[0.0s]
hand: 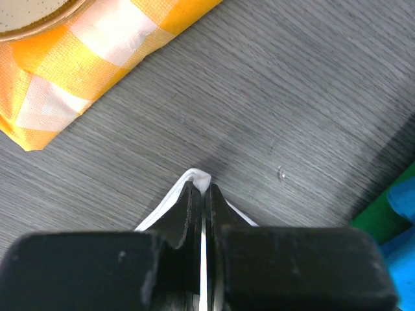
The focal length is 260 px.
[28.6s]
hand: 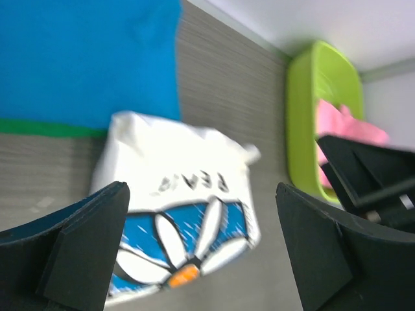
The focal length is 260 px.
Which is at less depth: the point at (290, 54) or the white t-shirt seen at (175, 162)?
The white t-shirt seen at (175, 162)
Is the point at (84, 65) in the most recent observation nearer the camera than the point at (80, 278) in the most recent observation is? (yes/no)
No
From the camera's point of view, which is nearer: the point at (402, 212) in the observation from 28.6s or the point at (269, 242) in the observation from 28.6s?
The point at (402, 212) in the observation from 28.6s
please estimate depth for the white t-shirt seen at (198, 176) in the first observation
About 14.7 centimetres
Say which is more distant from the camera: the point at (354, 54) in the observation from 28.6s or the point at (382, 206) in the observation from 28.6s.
The point at (354, 54) in the observation from 28.6s
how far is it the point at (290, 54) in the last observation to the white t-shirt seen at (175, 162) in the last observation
About 45.2 centimetres
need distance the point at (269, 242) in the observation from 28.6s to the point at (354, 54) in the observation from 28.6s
About 50.1 centimetres
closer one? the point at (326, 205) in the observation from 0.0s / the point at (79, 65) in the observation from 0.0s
The point at (79, 65) in the observation from 0.0s
